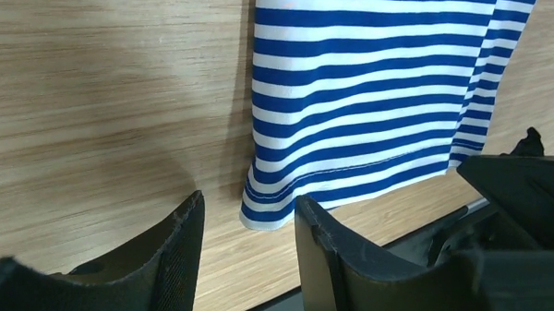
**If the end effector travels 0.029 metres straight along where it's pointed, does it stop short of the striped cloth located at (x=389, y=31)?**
Yep

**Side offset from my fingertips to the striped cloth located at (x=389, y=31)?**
From here, 5.7 centimetres to the right.

